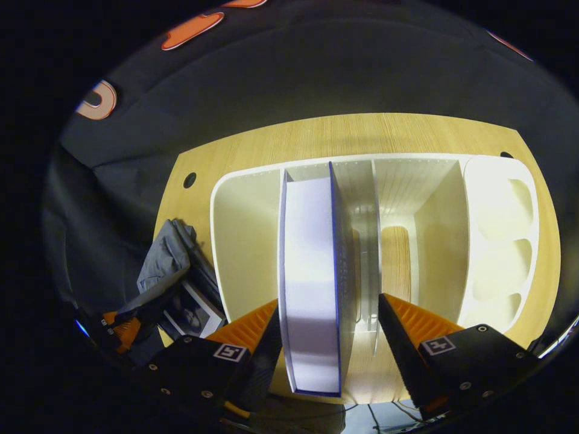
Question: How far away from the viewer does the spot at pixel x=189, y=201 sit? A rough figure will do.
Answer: 47 centimeters

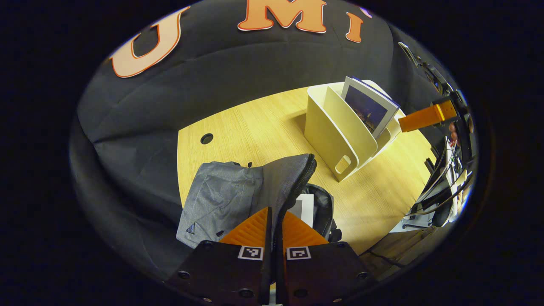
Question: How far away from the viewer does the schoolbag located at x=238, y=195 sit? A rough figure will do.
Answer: 33 centimeters

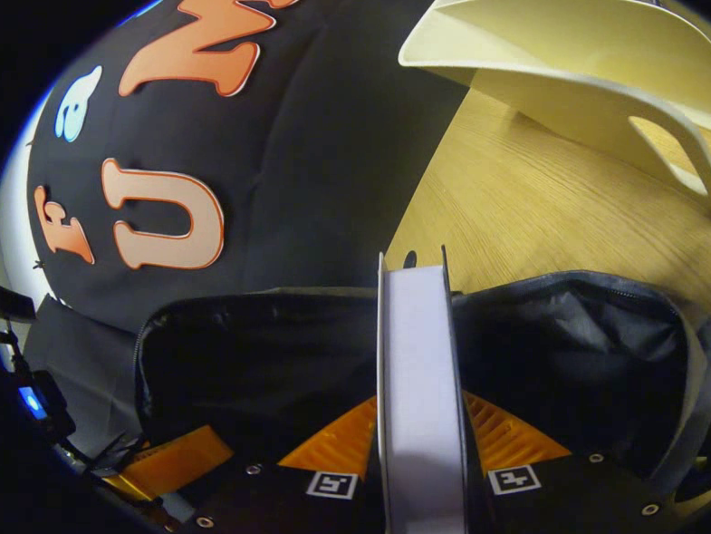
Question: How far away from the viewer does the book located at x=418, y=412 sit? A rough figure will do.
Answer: 11 centimeters

